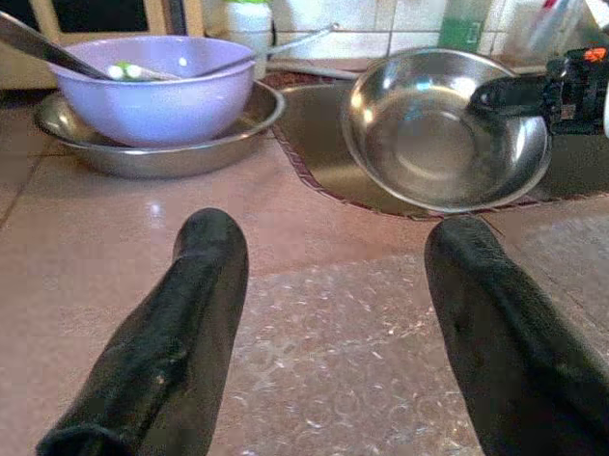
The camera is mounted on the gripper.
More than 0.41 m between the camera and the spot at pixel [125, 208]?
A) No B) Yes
A
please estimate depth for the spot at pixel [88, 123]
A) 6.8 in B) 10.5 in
B
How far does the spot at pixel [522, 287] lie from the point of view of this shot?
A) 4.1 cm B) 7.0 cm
B
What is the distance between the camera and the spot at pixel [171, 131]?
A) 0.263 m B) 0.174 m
A
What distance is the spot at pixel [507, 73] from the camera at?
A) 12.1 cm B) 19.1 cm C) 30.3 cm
C
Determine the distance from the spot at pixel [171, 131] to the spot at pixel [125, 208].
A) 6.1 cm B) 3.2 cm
A
